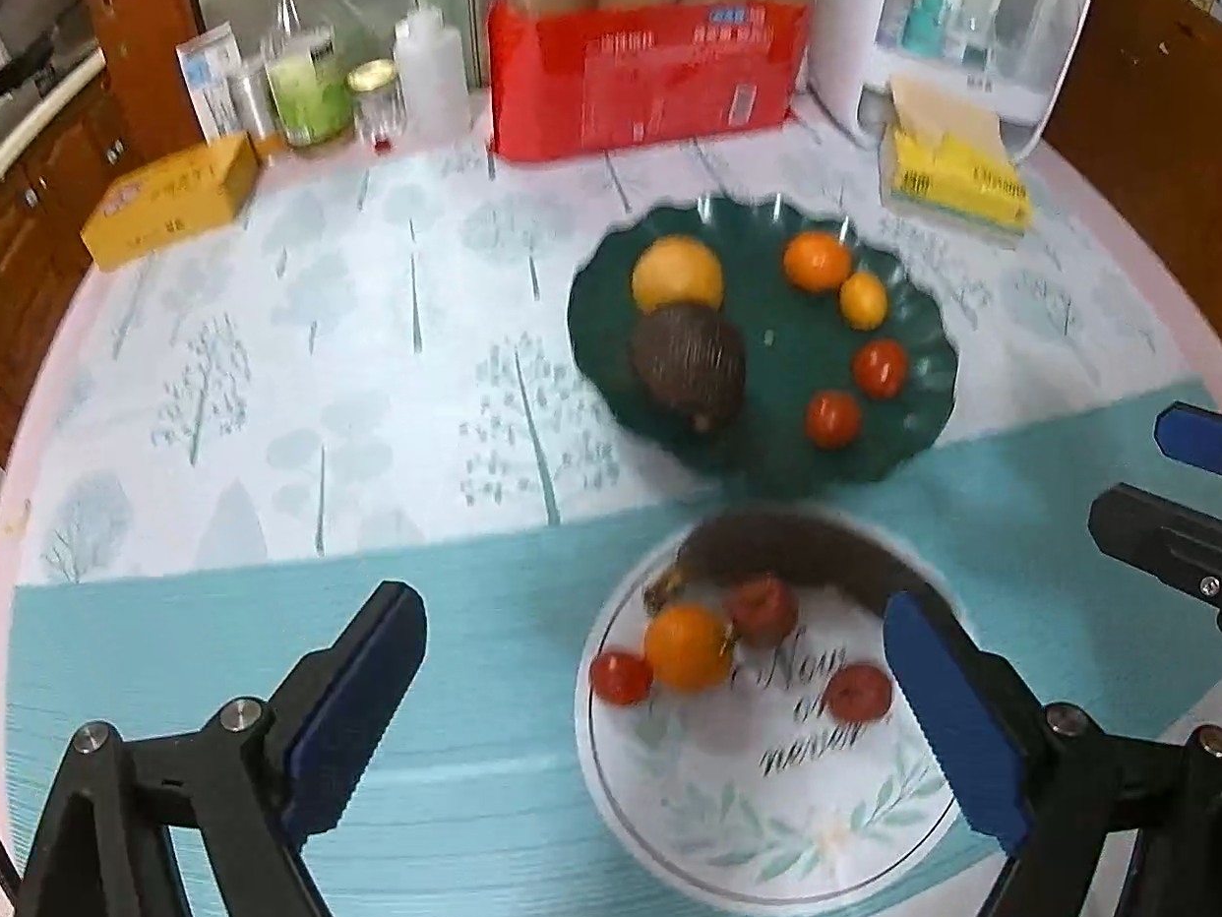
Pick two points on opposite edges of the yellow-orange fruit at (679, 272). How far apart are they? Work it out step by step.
Real span ≈ 5.3 cm
Endpoints: (631, 274), (722, 271)
Span in pixels = √((722 − 631)² + (274 − 271)²) = 91 px
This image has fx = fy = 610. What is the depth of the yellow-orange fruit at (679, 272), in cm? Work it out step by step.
Distance from the camera = focal length × real span / span in pixels = 610 × 5.3 / 91 = 35.5 cm
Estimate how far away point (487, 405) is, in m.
0.336
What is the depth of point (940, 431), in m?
0.312
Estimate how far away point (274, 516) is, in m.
0.287
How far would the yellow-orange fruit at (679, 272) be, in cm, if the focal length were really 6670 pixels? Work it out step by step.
Distance from the camera = focal length × real span / span in pixels = 6670 × 5.3 / 91 = 388.5 cm
